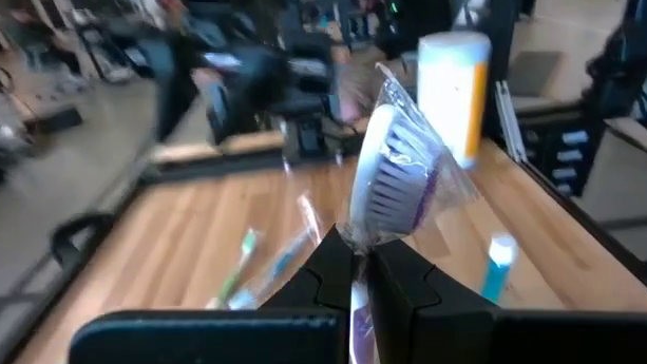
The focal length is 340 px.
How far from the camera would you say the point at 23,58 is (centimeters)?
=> 417
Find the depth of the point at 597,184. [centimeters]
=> 184
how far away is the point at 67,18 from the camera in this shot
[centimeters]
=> 437
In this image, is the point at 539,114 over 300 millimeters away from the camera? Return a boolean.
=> true
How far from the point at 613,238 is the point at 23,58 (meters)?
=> 5.71
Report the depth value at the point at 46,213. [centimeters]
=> 254
